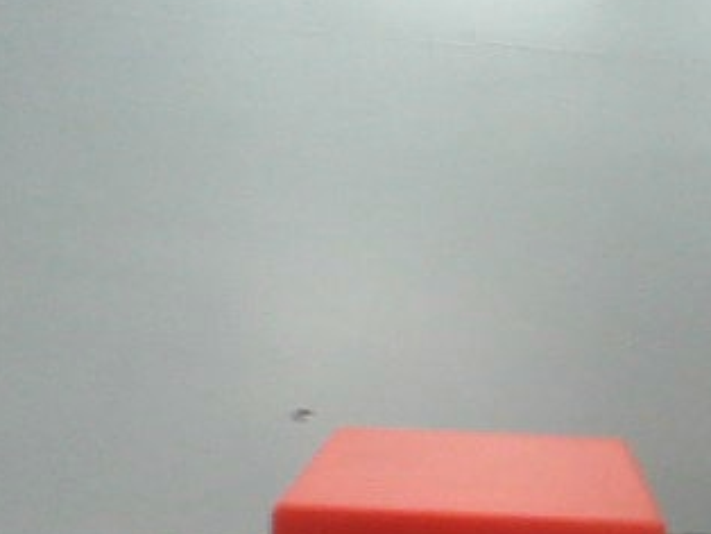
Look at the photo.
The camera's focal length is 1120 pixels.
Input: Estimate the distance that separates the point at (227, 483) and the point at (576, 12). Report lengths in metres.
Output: 1.147 metres
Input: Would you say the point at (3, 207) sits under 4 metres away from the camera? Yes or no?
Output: yes
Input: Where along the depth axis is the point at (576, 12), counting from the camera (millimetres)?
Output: 2029 millimetres
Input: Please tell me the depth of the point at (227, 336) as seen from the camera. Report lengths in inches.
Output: 59.5 inches
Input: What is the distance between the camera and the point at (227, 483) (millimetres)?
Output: 1335 millimetres
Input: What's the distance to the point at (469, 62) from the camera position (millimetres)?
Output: 1937 millimetres
